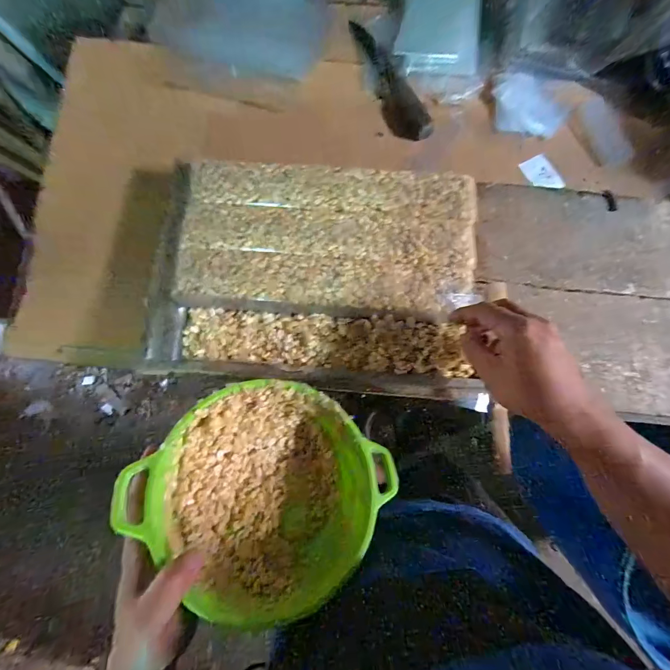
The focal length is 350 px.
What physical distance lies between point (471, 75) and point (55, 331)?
744 mm

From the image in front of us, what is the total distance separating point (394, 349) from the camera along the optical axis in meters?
0.412

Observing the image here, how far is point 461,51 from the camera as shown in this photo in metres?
0.559

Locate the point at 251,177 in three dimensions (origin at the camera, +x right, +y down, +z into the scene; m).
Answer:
(-0.109, -0.205, 0.452)

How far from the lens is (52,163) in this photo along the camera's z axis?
0.515 metres

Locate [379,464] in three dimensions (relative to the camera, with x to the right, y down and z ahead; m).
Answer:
(0.048, 0.137, 0.368)

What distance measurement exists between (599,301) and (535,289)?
0.083m

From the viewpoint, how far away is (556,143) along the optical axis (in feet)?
1.835

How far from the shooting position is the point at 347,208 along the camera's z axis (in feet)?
1.465

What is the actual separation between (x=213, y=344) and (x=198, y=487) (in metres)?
0.153

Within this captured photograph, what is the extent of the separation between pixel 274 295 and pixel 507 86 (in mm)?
521

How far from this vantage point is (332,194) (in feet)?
1.477

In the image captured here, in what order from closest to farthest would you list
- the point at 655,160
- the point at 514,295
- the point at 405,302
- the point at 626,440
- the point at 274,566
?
the point at 626,440 < the point at 274,566 < the point at 405,302 < the point at 514,295 < the point at 655,160

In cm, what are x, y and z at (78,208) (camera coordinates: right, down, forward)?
(-39.5, -19.4, 53.4)

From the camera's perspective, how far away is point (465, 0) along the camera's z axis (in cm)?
55.0

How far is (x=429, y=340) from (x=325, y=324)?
12.5 cm

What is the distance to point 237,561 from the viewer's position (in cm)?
35.2

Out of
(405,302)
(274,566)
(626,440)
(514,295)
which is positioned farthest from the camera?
(514,295)

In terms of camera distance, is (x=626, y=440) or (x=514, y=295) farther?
(x=514, y=295)

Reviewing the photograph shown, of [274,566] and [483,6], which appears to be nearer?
[274,566]

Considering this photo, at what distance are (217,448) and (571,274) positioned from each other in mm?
503

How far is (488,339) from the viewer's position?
1.074 ft
